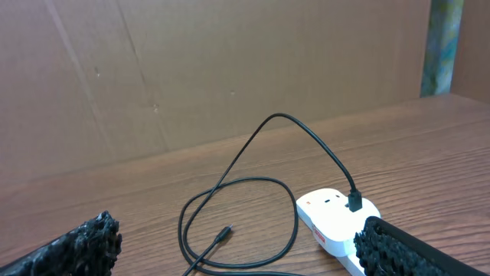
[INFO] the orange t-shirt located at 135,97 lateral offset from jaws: not in this picture
[INFO] socket position in the image: 332,215
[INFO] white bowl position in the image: not in this picture
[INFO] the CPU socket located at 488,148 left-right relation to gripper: no CPU socket in view
